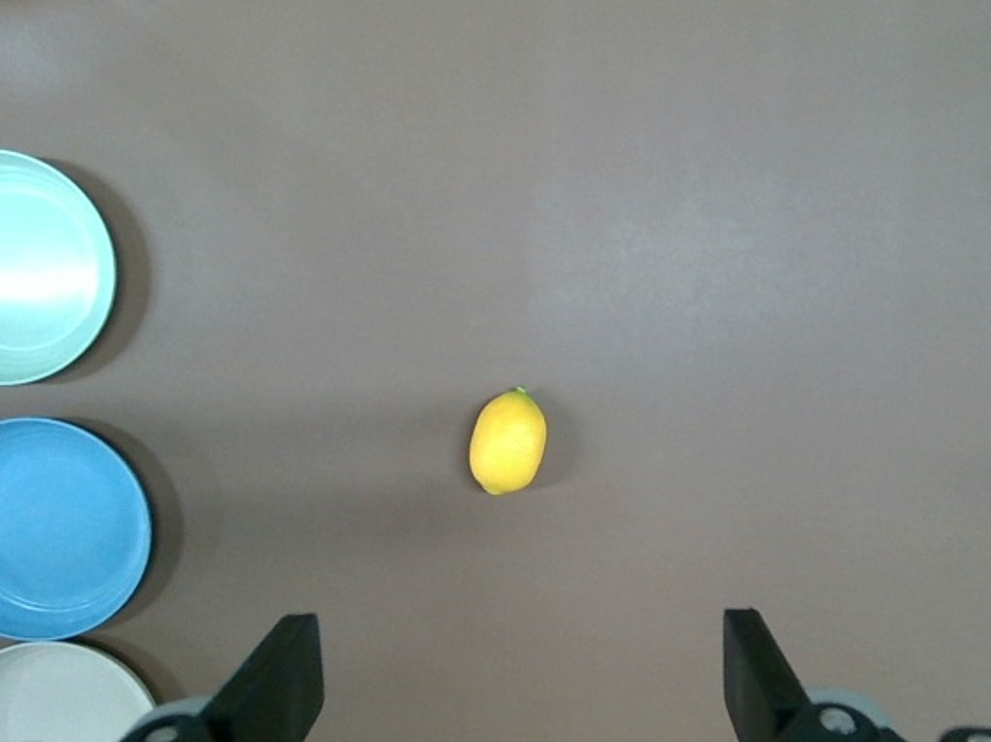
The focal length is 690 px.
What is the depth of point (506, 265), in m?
0.608
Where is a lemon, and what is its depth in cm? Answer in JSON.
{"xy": [507, 439], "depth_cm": 56.0}
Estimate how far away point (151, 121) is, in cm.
59.5
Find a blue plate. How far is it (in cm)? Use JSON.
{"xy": [76, 529], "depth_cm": 60.5}
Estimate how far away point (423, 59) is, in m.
0.594
